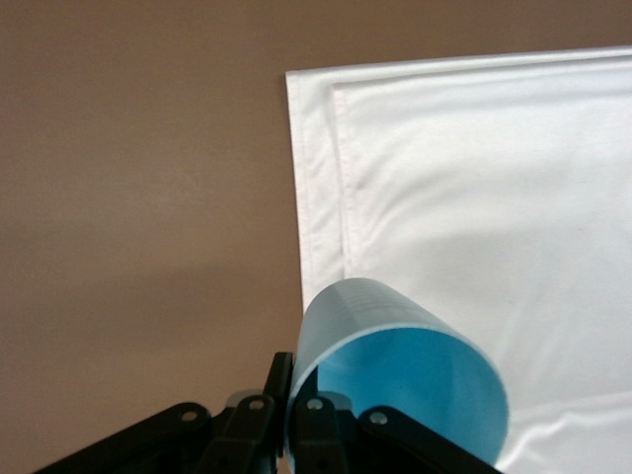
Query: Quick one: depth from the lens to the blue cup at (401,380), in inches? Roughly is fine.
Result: About 8 in from the camera.
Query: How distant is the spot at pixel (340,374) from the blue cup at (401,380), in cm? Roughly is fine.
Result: Roughly 3 cm in a straight line.
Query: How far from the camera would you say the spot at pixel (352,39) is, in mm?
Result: Estimated at 359 mm.
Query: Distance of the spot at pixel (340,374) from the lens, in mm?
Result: It's about 203 mm away.
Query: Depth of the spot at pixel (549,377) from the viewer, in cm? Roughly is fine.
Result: I'd estimate 41 cm.
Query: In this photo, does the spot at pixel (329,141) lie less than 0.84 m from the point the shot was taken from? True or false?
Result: True.
